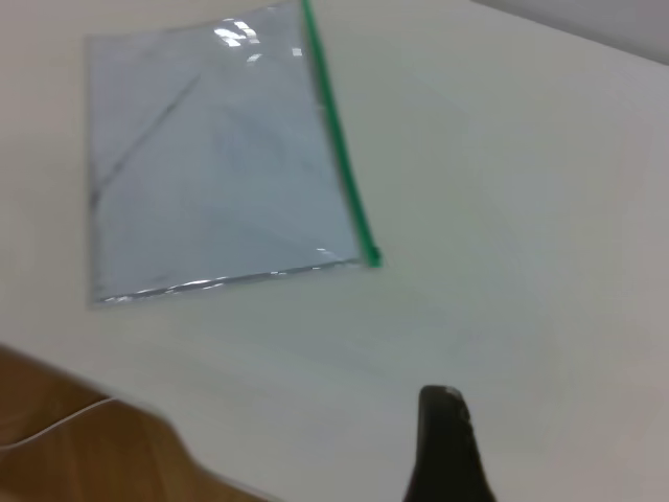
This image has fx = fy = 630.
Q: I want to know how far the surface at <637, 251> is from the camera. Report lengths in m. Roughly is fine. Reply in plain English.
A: The surface at <637, 251> sits about 0.57 meters away.
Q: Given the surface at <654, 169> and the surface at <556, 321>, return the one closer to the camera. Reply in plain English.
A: That's the surface at <556, 321>.
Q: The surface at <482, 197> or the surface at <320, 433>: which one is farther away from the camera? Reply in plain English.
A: The surface at <482, 197> is farther.
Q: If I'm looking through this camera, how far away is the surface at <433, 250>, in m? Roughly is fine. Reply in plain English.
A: I'd estimate 0.55 meters.
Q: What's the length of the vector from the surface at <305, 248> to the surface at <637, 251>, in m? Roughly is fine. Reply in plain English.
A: ~0.29 meters
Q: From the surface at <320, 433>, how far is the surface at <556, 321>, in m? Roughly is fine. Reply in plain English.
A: 0.22 meters or so.
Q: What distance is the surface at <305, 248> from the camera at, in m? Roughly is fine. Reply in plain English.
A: The camera is 0.54 meters from the surface at <305, 248>.
